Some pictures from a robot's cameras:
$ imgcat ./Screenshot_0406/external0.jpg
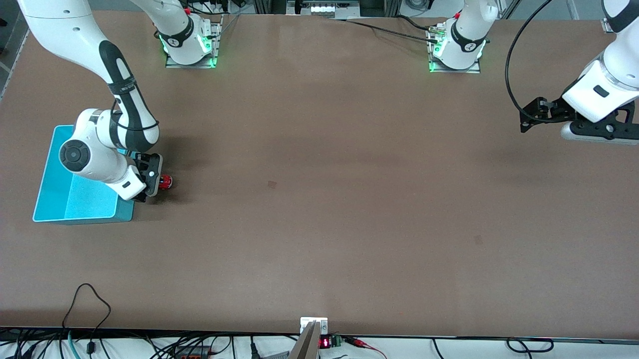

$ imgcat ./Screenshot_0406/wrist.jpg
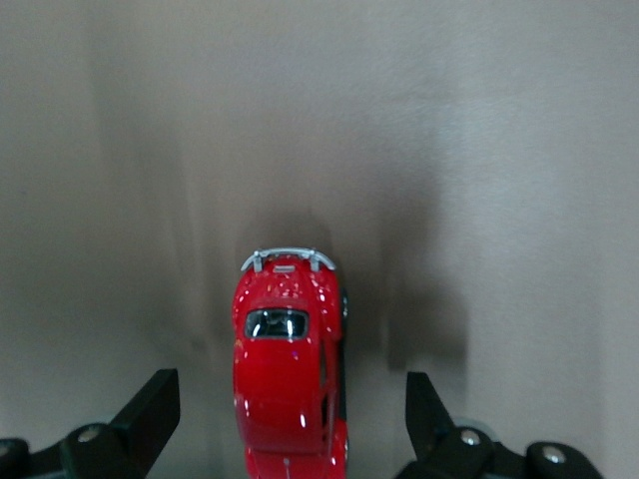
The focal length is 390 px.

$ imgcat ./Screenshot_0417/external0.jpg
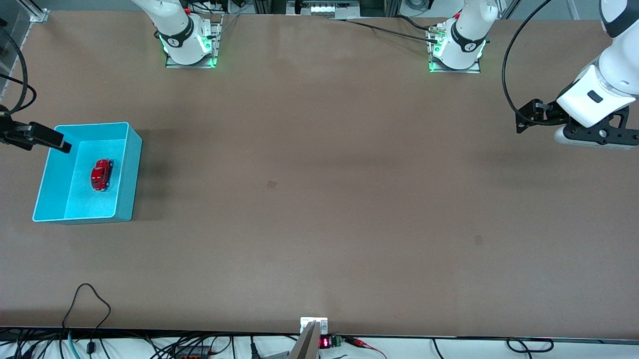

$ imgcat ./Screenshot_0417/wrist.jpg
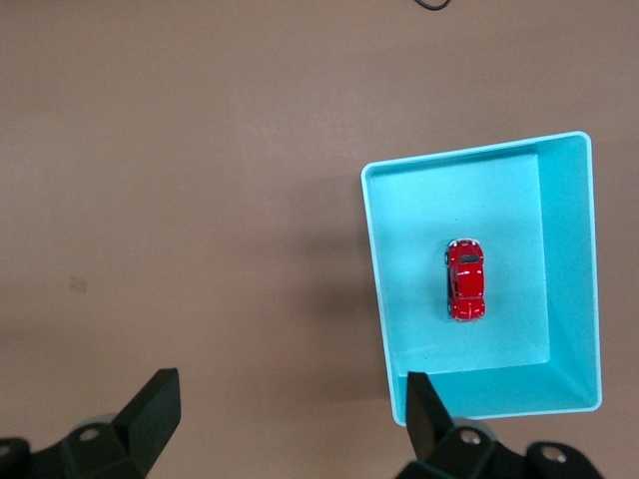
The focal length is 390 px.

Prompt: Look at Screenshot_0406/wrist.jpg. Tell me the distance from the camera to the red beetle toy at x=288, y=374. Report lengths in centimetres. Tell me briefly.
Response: Close to 13.1 cm.

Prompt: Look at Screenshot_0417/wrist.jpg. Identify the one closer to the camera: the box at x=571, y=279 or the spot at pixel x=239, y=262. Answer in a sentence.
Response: I'd say the box at x=571, y=279.

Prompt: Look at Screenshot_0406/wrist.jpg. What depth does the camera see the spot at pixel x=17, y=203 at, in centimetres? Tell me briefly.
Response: Somewhere near 18.2 cm.

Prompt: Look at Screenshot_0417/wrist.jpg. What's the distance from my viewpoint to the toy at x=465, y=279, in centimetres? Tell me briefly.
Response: Close to 49.5 cm.

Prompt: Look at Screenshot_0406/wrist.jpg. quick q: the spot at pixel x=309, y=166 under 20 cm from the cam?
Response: yes

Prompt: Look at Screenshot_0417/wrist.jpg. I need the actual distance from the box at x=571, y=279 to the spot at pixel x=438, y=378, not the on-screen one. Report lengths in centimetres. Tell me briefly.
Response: Close to 21.8 cm.

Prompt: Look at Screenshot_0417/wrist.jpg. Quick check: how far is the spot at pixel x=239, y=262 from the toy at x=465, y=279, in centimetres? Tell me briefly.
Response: Roughly 31.0 cm in a straight line.

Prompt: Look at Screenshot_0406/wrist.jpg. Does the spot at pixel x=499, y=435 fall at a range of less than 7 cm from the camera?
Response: no

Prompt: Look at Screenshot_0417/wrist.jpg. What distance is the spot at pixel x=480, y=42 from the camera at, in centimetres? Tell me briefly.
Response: 48.3 cm.

